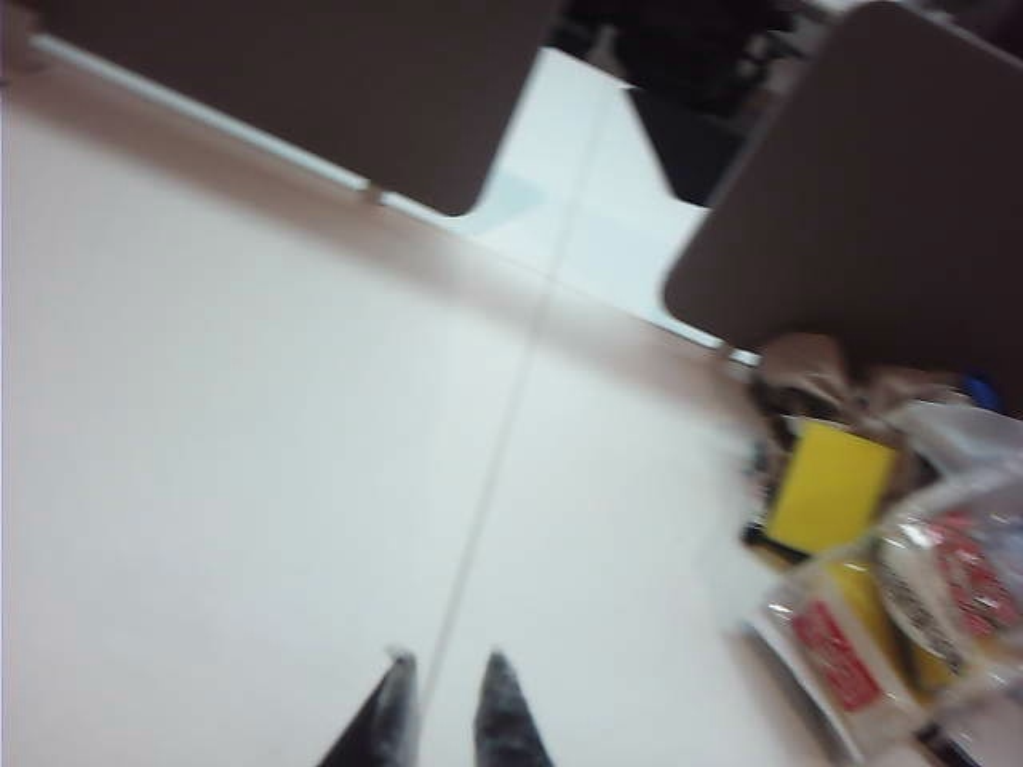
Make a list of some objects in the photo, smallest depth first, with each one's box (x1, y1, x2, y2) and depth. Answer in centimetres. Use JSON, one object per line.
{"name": "clear plastic snack bag", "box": [882, 399, 1023, 476], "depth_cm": 55.8}
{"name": "yellow box", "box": [764, 422, 897, 554], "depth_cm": 57.4}
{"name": "dark gray divider panel", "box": [665, 3, 1023, 411], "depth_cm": 62.0}
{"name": "dark gray divider panel", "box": [37, 0, 558, 214], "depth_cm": 65.0}

